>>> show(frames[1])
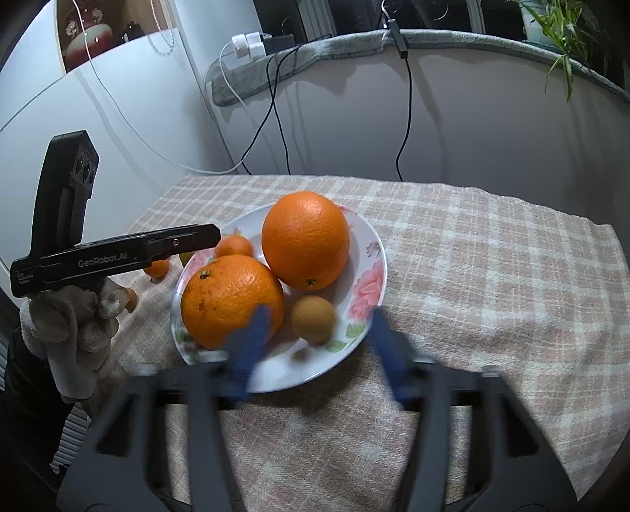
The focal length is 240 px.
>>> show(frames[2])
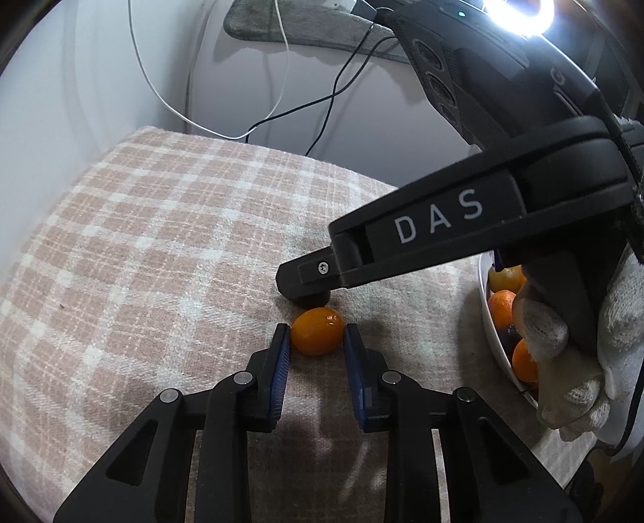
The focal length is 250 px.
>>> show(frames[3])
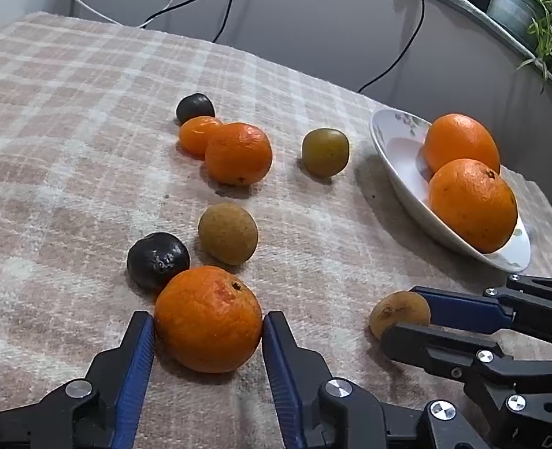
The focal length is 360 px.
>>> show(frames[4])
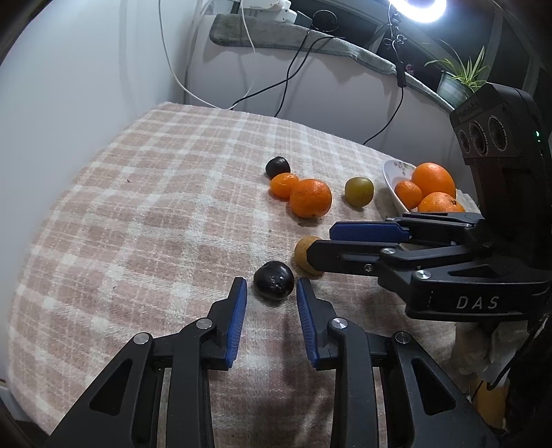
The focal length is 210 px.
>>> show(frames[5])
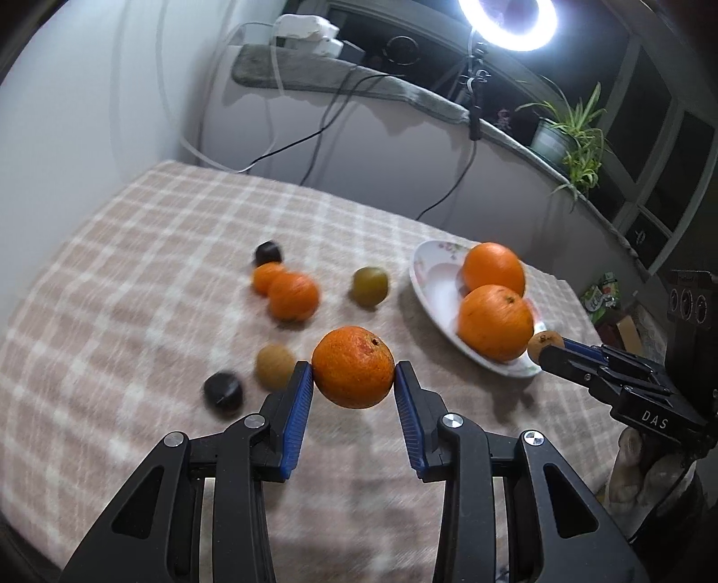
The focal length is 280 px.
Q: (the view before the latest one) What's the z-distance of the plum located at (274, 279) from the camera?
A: 12.2 cm
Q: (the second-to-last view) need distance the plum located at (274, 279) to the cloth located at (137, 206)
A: 12.6 cm
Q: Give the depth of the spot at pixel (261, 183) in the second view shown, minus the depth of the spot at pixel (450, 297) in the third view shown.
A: 3.3 cm
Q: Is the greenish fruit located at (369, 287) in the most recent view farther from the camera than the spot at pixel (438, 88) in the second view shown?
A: Yes
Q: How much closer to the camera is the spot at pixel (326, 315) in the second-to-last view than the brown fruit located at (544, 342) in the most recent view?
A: 7.2 cm
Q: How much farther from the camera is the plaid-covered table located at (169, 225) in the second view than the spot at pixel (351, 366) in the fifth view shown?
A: 3.4 cm
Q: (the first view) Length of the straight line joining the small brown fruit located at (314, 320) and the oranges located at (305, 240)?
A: 4.9 cm
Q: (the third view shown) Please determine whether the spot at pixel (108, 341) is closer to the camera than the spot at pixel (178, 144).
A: Yes
